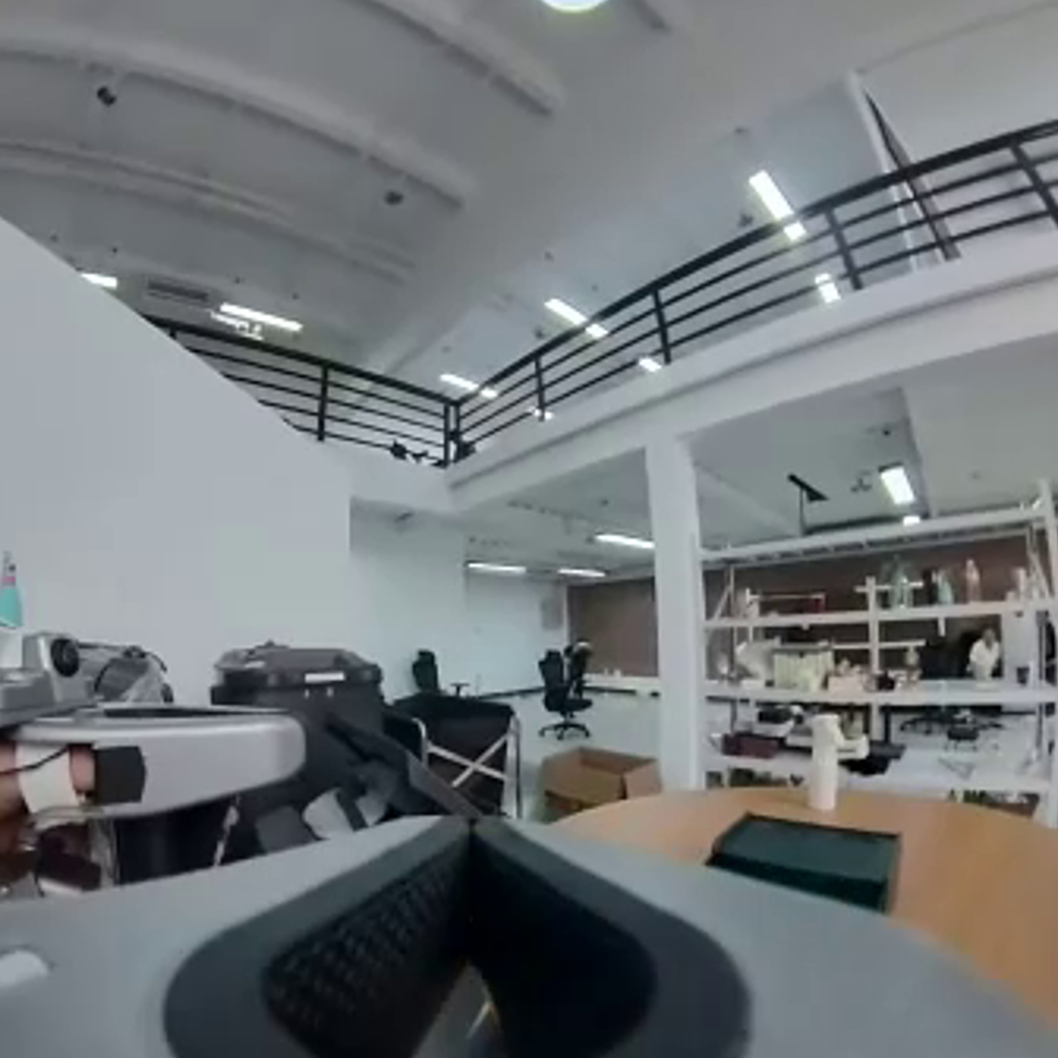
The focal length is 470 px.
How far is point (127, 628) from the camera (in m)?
1.525
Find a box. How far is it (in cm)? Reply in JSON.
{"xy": [577, 779], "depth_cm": 277.1}
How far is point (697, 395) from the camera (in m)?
2.663
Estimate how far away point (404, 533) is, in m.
5.559
